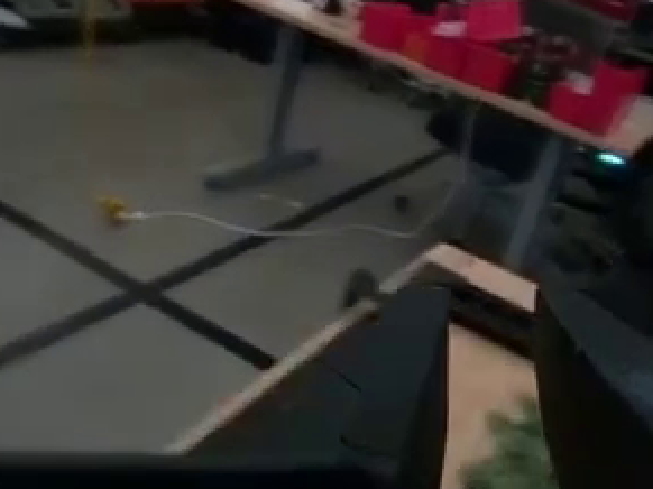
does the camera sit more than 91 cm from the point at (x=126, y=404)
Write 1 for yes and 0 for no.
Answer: 1
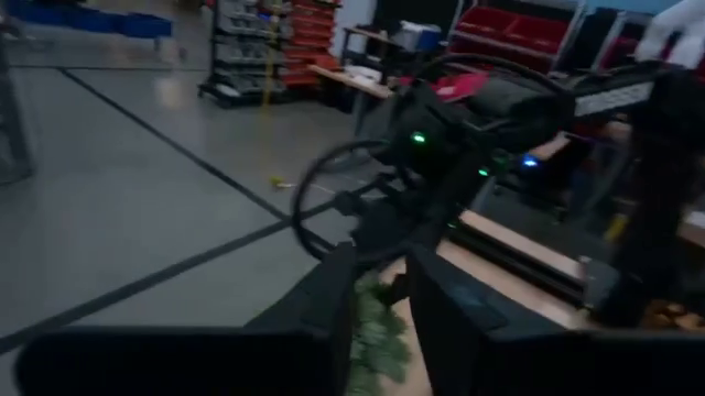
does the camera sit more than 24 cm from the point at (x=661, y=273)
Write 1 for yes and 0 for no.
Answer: 1
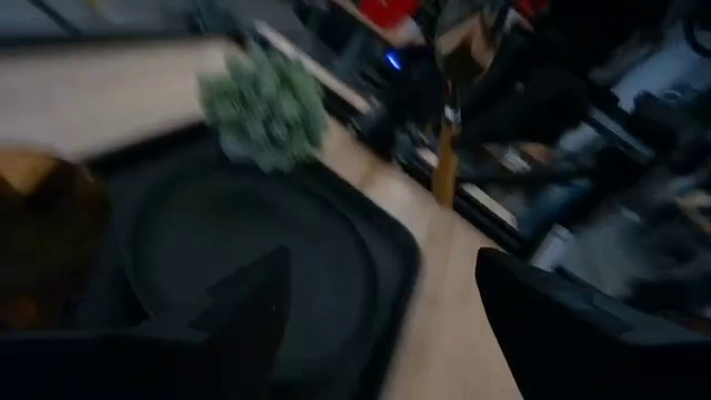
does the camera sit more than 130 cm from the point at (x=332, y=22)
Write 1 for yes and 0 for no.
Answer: 1
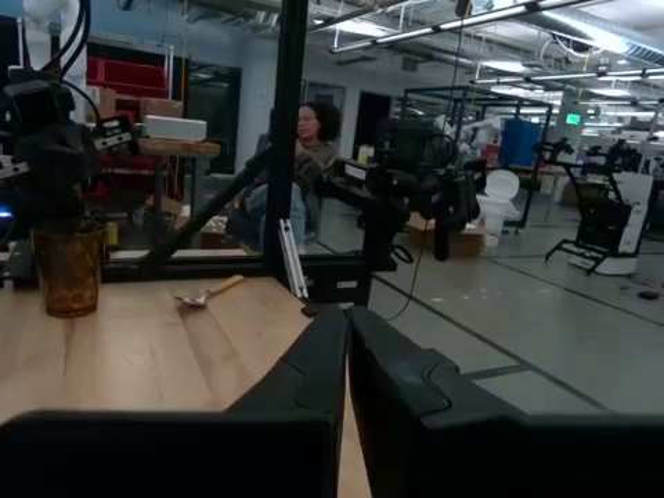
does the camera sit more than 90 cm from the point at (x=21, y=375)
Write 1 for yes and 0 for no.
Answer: 0
